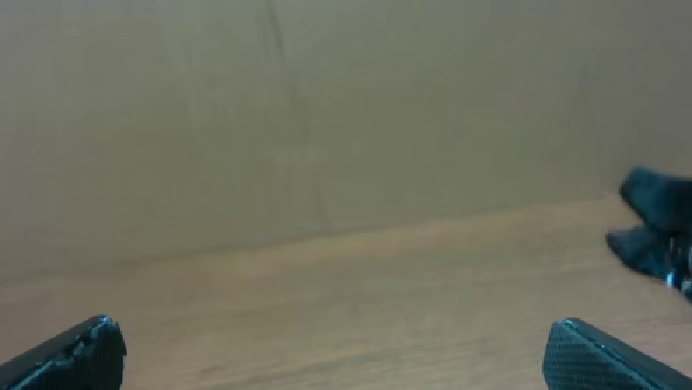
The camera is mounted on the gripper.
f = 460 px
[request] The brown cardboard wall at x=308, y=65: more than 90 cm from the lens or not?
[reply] no
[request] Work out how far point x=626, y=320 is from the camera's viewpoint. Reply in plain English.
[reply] From the viewpoint of this photo, point x=626, y=320 is 40.3 cm away.
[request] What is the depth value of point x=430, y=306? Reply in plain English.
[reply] The camera sees point x=430, y=306 at a depth of 47.9 cm.
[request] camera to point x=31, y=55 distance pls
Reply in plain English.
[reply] Point x=31, y=55 is at a depth of 59.2 cm.
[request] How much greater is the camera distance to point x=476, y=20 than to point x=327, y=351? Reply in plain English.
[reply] Point x=476, y=20 sits deeper in the scene than point x=327, y=351, by 10.0 cm.
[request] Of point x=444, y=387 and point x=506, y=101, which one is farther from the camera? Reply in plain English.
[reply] Of point x=506, y=101 and point x=444, y=387, the one farther from the camera is point x=506, y=101.
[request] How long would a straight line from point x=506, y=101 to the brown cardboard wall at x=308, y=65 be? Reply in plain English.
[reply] Taking depth into account, point x=506, y=101 and the brown cardboard wall at x=308, y=65 are 25.9 cm apart.
